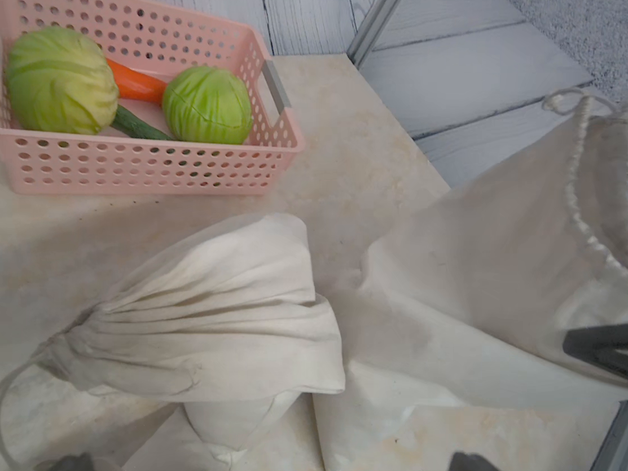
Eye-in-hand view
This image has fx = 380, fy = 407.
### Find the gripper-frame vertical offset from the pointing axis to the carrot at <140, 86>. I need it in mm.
Up 50 mm

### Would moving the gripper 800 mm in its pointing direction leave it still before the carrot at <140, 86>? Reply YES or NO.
NO

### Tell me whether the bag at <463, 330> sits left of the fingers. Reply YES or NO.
NO

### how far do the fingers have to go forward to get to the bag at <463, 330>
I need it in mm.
118 mm

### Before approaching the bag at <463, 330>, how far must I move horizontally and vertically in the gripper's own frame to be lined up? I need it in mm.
Right 121 mm, then down 53 mm

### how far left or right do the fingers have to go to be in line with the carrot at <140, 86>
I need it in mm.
Left 136 mm

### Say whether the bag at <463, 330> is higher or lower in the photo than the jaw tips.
Higher

